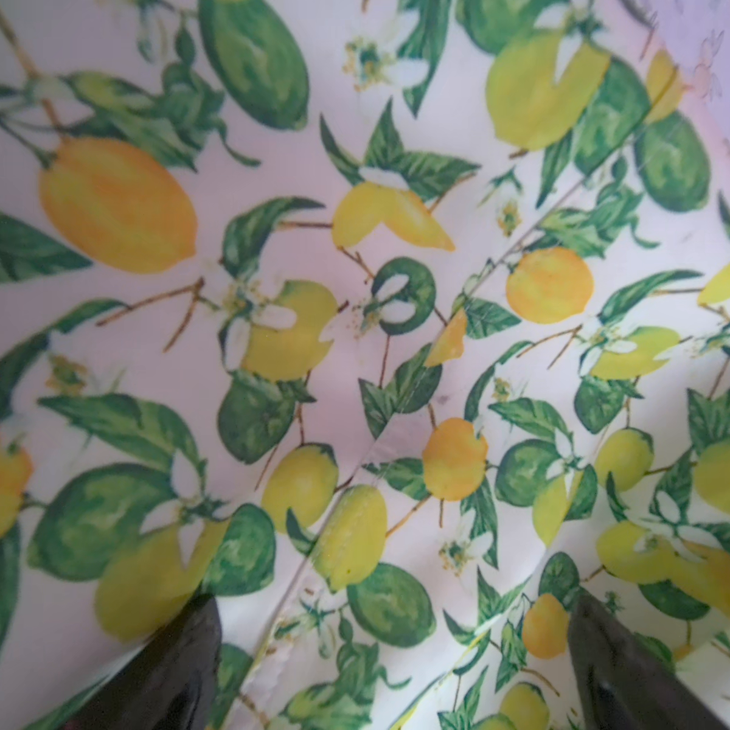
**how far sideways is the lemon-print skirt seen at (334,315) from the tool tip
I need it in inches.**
left by 0.6 inches

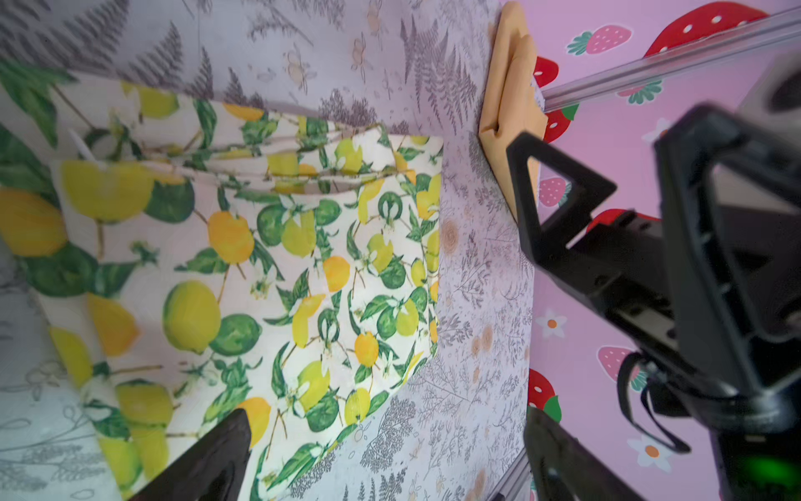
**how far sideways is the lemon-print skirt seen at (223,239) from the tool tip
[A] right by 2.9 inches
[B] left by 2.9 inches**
[B]

